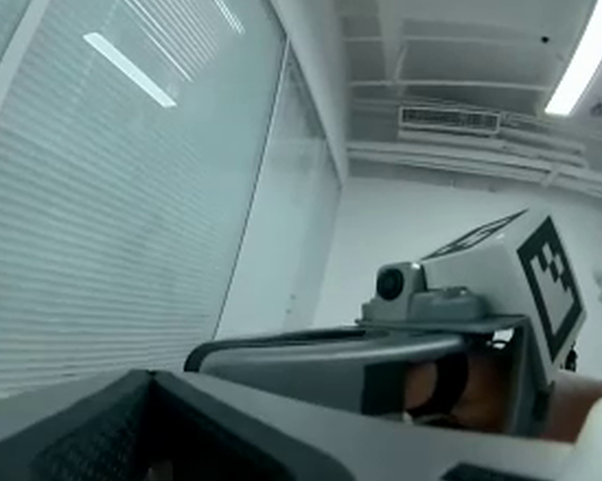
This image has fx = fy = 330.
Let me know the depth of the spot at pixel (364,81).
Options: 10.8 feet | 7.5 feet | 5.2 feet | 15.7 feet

10.8 feet

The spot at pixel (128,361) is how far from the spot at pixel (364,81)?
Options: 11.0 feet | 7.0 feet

11.0 feet

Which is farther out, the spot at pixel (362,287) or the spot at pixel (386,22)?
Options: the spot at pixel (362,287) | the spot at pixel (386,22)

the spot at pixel (362,287)

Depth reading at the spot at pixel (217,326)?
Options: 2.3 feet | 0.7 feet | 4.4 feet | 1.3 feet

4.4 feet

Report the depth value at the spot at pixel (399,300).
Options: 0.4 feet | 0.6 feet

0.6 feet

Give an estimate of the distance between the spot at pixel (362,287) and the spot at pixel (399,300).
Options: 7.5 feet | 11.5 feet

11.5 feet

